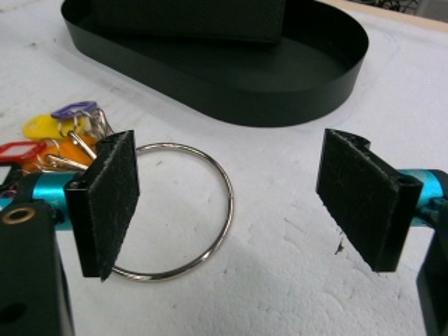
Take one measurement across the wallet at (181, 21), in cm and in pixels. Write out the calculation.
Actual span ~ 18.1 cm
Opposite edges: (94, 21), (282, 21)
Span in the image = 282 - 94 = 188 px
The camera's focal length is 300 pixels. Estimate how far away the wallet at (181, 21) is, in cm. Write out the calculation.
Depth = focal length * actual span / span in the image = 300 * 18.1 / 188 = 28.9 cm
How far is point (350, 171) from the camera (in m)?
0.090
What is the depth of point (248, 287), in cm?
13.9
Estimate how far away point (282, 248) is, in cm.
15.1
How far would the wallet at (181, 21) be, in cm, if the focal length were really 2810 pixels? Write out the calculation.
Depth = focal length * actual span / span in the image = 2810 * 18.1 / 188 = 270.5 cm
